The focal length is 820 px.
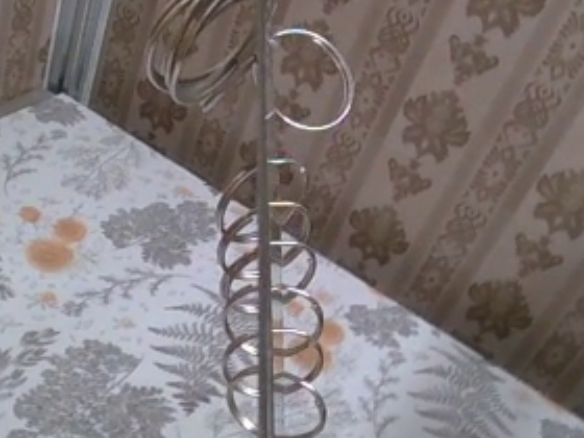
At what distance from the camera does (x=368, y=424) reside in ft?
2.181

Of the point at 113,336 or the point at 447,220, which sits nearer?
the point at 113,336

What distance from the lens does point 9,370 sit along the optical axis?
58.1cm

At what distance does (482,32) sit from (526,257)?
0.217 metres

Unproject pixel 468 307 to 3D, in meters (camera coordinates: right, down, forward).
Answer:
(0.179, 0.091, 0.836)

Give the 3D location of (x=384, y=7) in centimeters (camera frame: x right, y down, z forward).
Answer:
(8.4, -19.3, 75.6)

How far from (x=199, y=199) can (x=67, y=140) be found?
0.149 m

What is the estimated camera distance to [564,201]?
0.751 m

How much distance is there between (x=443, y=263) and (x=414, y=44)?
22.1 cm

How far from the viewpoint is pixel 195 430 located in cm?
59.7

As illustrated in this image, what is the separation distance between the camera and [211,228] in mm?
798

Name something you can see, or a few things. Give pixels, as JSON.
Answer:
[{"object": "keyring", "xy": [228, 382]}]

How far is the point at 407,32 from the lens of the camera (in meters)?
0.754

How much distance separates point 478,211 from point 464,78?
13.0cm

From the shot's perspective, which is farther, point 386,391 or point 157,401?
point 386,391

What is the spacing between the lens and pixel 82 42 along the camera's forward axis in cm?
90.9

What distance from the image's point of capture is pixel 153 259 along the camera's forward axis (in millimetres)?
731

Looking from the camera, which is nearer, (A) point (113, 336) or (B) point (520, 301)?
(A) point (113, 336)
